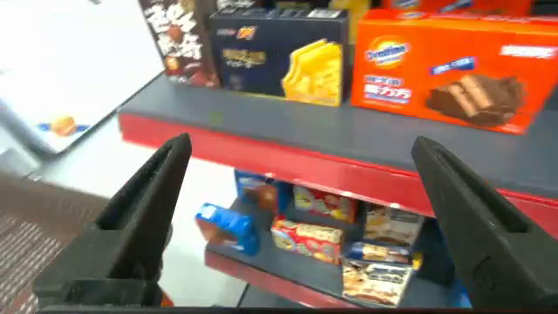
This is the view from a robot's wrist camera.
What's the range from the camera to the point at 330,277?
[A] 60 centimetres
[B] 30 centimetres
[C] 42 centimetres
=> A
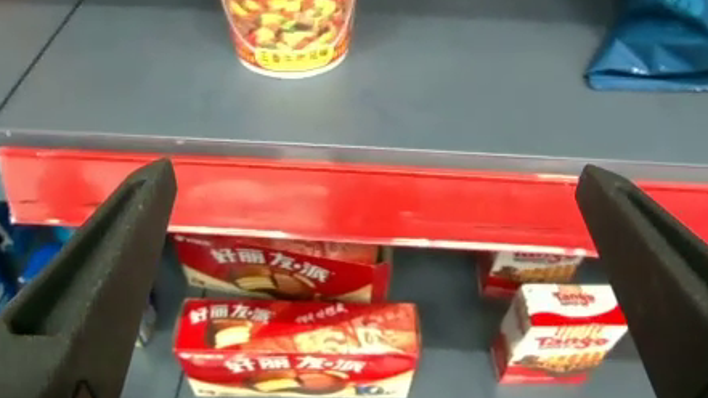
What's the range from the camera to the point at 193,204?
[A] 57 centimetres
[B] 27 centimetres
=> B
